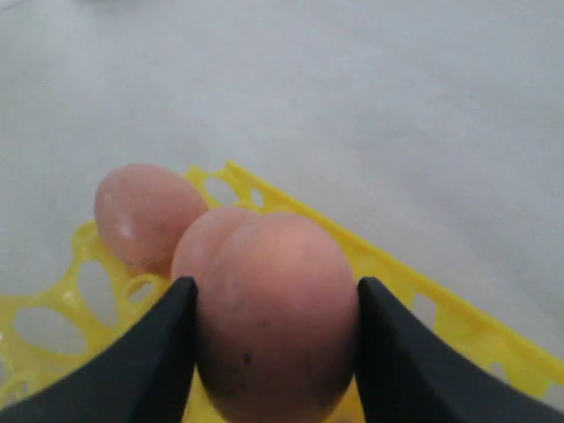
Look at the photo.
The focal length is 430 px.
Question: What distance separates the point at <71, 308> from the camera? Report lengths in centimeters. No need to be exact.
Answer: 22 cm.

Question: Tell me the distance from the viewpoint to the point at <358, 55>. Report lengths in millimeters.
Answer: 357 mm.

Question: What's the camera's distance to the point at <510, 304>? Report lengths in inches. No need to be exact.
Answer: 7 in.

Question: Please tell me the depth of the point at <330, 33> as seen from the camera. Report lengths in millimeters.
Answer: 394 mm.

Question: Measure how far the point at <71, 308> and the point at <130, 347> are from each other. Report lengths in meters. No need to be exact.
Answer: 0.16 m.

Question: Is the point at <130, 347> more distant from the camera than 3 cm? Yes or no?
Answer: Yes.

